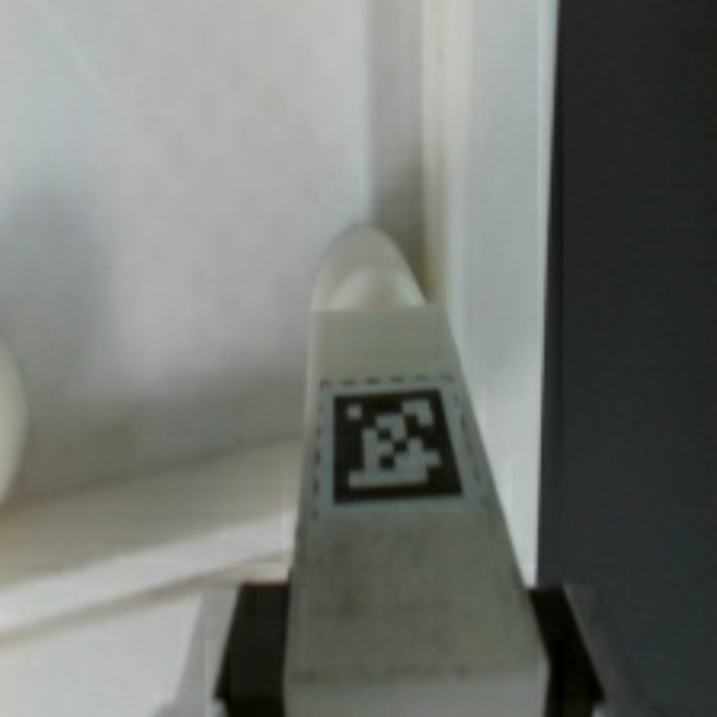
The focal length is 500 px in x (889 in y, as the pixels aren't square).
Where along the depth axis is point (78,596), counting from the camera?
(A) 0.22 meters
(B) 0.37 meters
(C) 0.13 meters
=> (C) 0.13 meters
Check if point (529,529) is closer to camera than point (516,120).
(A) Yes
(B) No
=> (B) No
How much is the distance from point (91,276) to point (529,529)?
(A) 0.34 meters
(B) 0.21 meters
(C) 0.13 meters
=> (C) 0.13 meters
